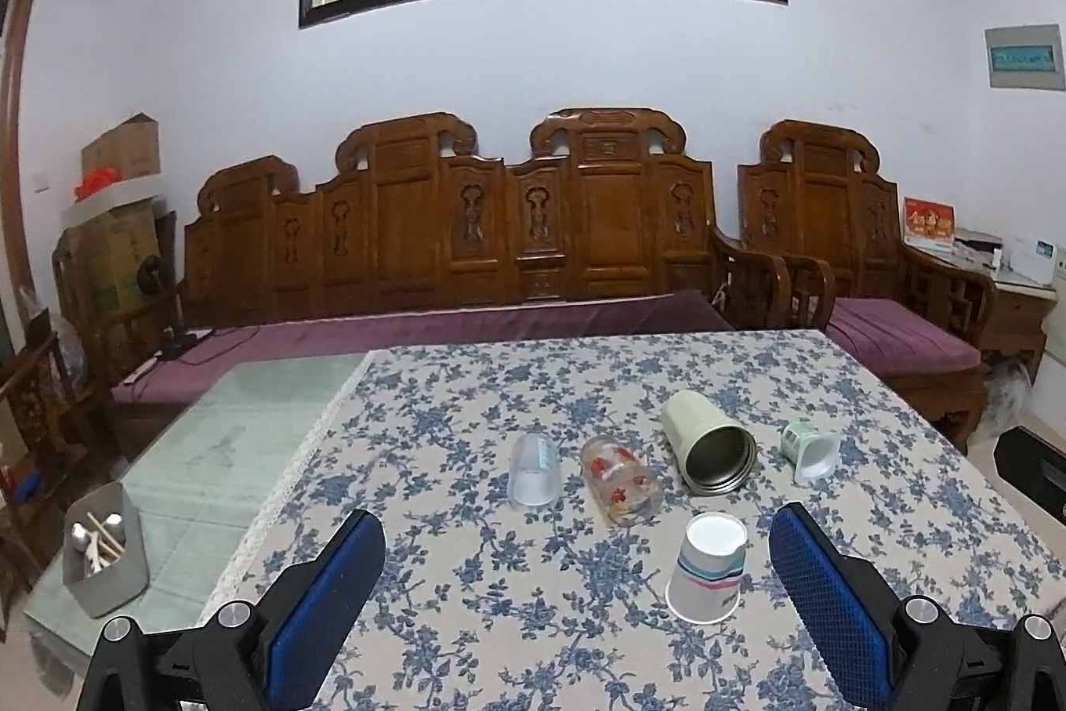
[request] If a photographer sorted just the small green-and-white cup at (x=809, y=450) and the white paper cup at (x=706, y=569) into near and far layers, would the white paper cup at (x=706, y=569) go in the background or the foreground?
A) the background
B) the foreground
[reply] B)
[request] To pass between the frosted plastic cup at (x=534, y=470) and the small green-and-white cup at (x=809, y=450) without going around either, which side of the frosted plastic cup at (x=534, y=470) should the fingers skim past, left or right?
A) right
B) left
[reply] A)
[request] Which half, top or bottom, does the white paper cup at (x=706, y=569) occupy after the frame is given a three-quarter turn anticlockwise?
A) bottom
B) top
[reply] A)
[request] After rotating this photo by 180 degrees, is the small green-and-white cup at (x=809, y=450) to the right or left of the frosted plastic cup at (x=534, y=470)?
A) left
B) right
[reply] A)
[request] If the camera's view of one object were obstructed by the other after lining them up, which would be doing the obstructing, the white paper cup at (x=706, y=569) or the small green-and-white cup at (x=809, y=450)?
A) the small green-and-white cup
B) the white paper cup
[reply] B)
